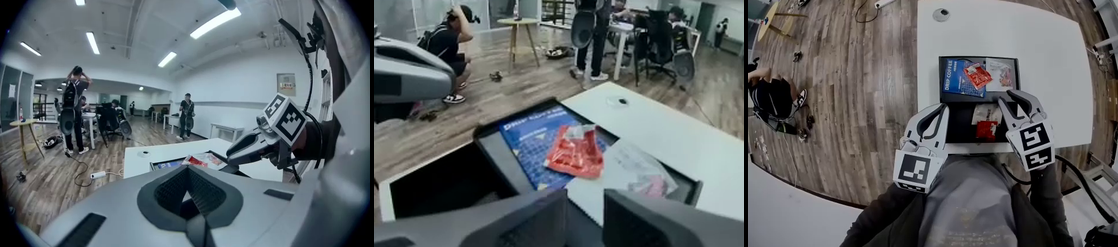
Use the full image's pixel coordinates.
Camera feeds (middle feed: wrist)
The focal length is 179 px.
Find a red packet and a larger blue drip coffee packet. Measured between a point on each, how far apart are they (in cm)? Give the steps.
Red packet: pixel (576, 151), depth ~ 19.1 cm
Larger blue drip coffee packet: pixel (527, 139), depth ~ 20.2 cm
Offset in the image plane ~ 5.9 cm
Depth offset = 20.2 - 19.1 = 1.1 cm
Distance = sqrt(offset in the image plane**2 + depth offset**2) = sqrt(5.9**2 + 1.1**2) = 6.0 cm
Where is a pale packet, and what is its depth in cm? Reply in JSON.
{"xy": [636, 172], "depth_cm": 17.3}
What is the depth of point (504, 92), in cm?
194.3
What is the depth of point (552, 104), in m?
0.286
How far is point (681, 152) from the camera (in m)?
0.322
